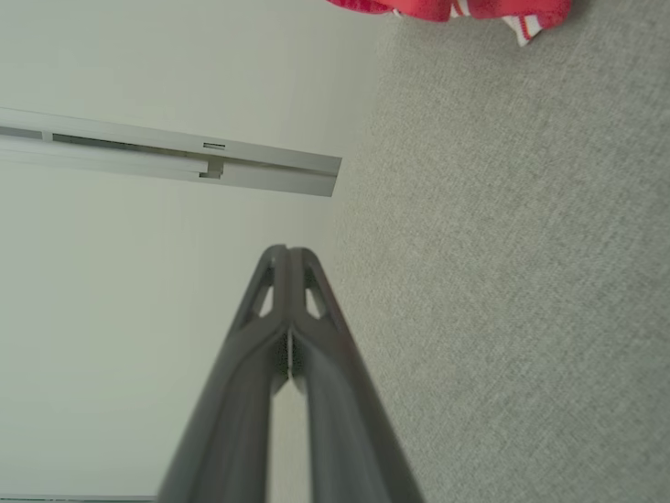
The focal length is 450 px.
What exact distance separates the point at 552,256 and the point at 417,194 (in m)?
0.104

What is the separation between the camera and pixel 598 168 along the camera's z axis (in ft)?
0.535

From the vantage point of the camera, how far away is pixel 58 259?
55.0 cm

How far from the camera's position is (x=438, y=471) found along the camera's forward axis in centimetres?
23.6

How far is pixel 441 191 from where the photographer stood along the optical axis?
24.8 cm

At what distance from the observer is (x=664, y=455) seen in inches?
5.58

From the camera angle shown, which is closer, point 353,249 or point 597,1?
point 597,1

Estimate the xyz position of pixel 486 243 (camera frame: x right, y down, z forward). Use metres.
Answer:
(0.066, -0.004, 0.212)

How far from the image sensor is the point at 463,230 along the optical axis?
0.747 feet

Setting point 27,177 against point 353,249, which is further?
point 27,177

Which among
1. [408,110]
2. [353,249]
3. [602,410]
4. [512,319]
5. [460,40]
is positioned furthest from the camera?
[353,249]

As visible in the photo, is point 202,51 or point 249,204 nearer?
point 202,51

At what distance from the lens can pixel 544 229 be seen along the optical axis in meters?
0.183

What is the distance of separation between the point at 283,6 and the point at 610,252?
1.495 ft

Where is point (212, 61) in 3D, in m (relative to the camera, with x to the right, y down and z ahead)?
(-0.136, -0.213, 0.484)

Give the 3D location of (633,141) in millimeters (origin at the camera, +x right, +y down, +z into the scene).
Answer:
(93, -35, 152)

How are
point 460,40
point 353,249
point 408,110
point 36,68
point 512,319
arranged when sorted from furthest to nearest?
point 36,68 > point 353,249 > point 408,110 > point 460,40 > point 512,319

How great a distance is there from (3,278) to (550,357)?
24.87 inches

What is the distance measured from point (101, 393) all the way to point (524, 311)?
702mm

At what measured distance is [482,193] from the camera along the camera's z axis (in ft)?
0.710

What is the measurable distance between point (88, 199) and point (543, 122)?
20.32 inches

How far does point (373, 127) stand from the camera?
0.342 meters
